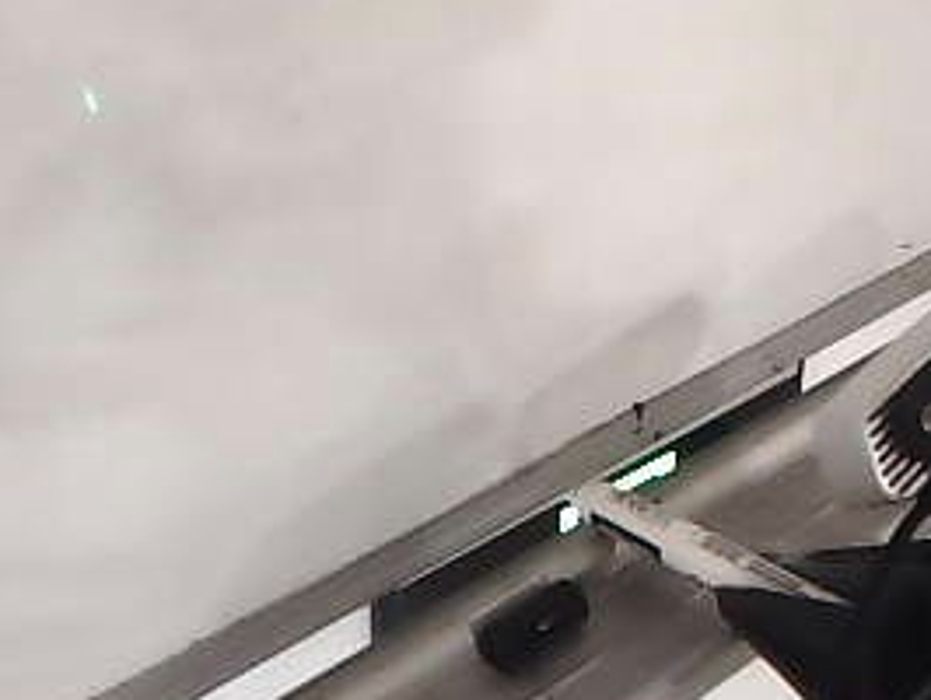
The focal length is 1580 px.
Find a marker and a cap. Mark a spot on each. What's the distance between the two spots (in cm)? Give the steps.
Marker: pixel (673, 540), depth ≈ 47.4 cm
Cap: pixel (530, 621), depth ≈ 46.7 cm
Gap across the image ≈ 4.8 cm
Depth gap = 47.4 − 46.7 = 0.7 cm
Distance = √(gap across the image² + depth gap²) = √(4.8² + 0.7²) = 4.9 cm
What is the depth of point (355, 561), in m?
0.45
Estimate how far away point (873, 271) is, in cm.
56.4
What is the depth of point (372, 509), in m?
0.44
